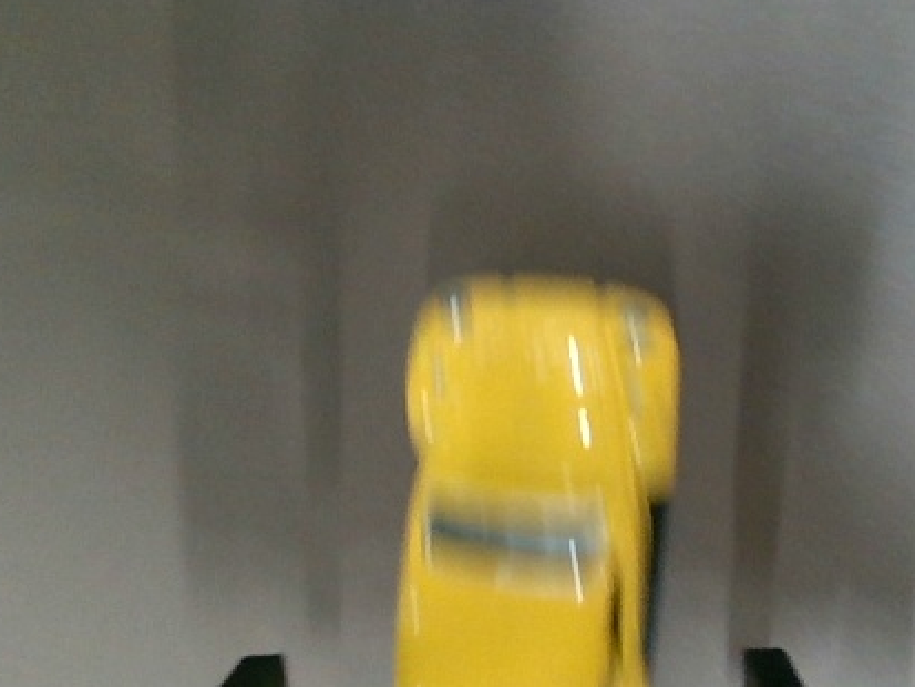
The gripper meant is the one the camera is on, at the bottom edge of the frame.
How far does the car located at column 532, row 588 sit from the gripper fingertips?
1) 20 centimetres
2) 9 centimetres
3) 4 centimetres
4) 2 centimetres
=> 3)
